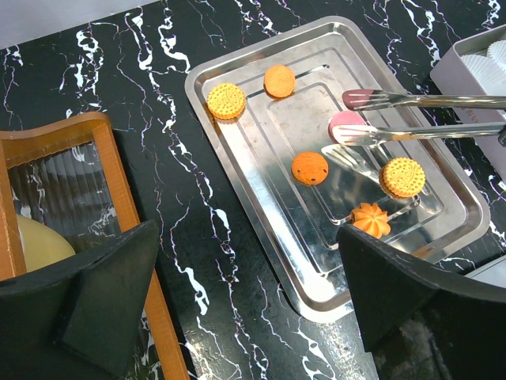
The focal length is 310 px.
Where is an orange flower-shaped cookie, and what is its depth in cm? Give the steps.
Position in the image: (369, 218)
Opposite edges: (355, 209), (390, 228)
Apparent size = sqrt((390 - 355)^2 + (228 - 209)^2) = 40 px
Physical size: about 4.4 cm
Depth = focal length * physical size / apparent size = 310 * 4.4 / 40 = 34.1 cm
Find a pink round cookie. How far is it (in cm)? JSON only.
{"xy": [345, 118], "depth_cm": 39.4}
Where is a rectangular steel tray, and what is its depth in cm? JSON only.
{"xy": [296, 218], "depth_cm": 35.7}
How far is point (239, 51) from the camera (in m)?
0.416
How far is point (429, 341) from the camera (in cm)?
7.7
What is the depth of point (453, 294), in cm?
6.9
